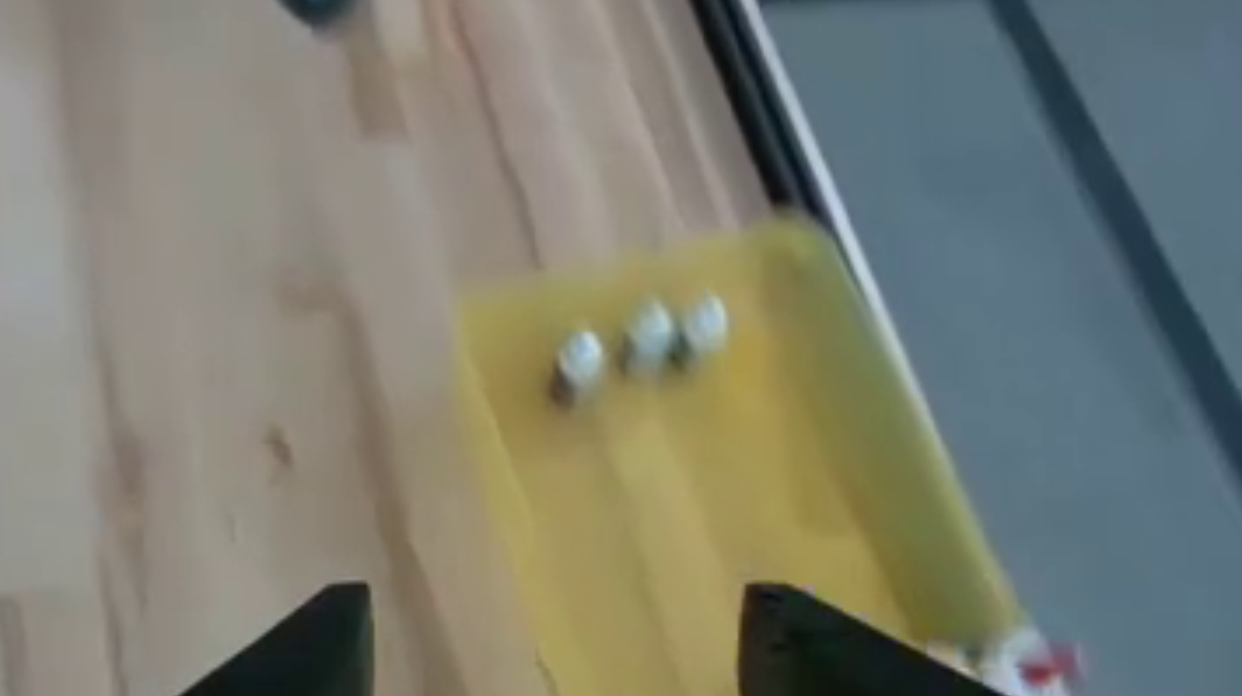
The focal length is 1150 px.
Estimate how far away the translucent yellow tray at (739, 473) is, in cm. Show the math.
Actual span ≈ 20.1 cm
Opposite edges: (529, 618), (942, 456)
Apparent span = √((942 − 529)² + (618 − 456)²) = 444 px
Depth = focal length × actual span ÷ apparent span = 1150 × 20.1 ÷ 444 = 52.1 cm
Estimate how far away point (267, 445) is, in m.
0.512
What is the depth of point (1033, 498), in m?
1.563
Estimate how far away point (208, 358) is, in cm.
52.5
